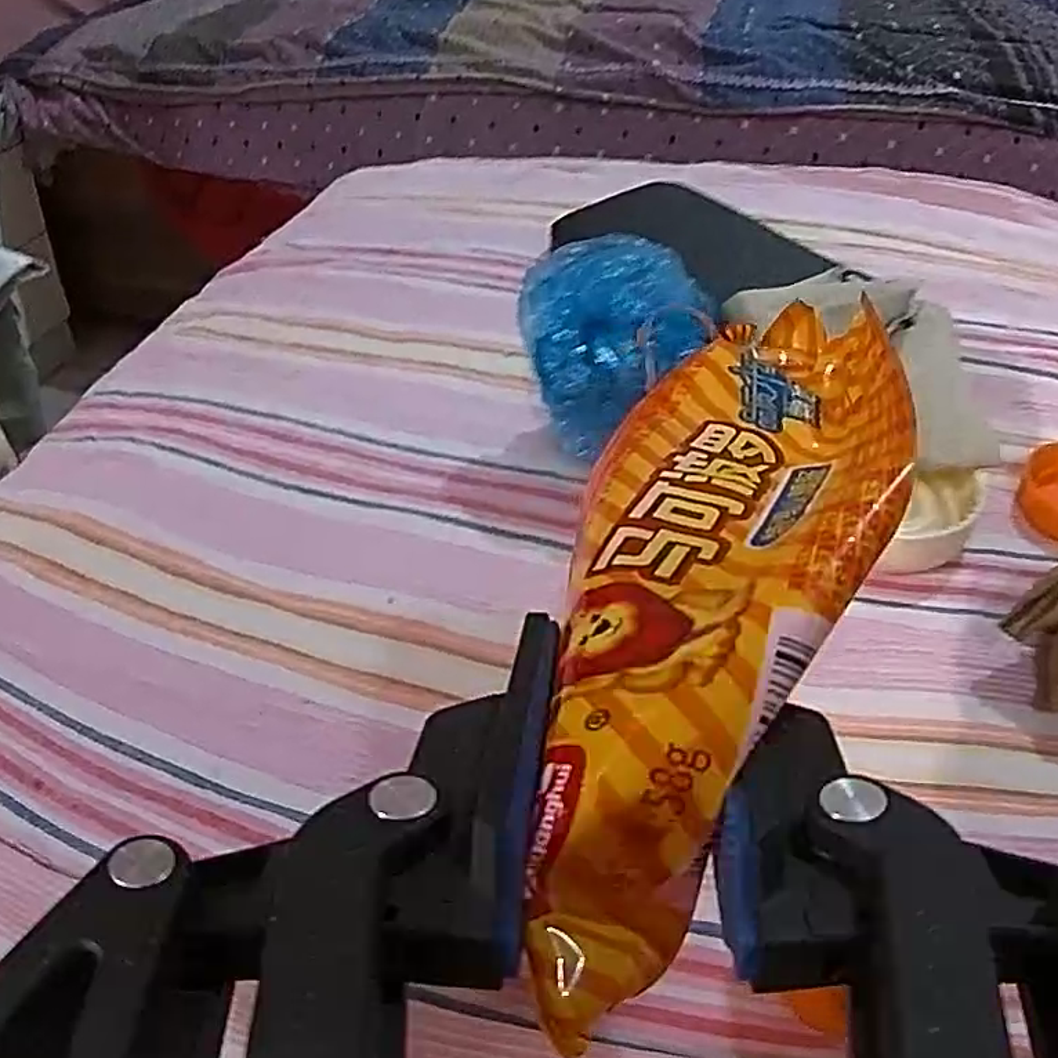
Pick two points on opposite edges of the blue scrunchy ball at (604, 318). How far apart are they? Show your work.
Actual span ≈ 5.7 cm
Edges: (538, 387), (671, 250)
Span in pixels = √((671 - 538)² + (387 - 250)²) = 191 px
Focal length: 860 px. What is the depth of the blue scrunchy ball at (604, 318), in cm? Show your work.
Depth = focal length · actual span / span in pixels = 860 · 5.7 / 191 = 25.7 cm
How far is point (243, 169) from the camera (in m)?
1.010
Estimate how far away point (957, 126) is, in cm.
77.2
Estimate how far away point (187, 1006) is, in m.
0.055
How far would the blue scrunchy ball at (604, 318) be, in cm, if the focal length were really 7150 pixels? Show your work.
Depth = focal length · actual span / span in pixels = 7150 · 5.7 / 191 = 213.4 cm
